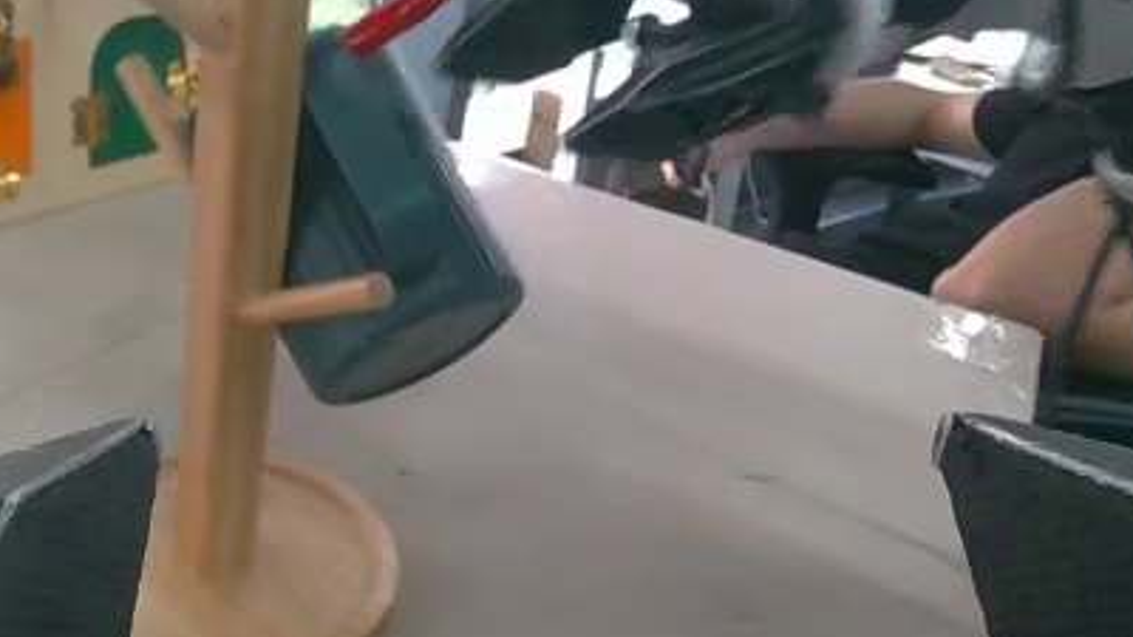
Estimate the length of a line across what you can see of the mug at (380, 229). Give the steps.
Actual span: about 10.5 cm
Endpoints: (327, 26), (420, 379)
Apparent span = sqrt((420 - 327)^2 + (379 - 26)^2) = 365 px
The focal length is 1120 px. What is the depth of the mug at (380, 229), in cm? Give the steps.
Distance = focal length * actual span / apparent span = 1120 * 10.5 / 365 = 32.2 cm
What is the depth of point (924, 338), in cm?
66.8
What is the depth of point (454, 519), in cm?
41.9
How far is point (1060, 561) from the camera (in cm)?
8.3
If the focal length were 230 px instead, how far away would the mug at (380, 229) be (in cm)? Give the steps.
Distance = focal length * actual span / apparent span = 230 * 10.5 / 365 = 6.6 cm
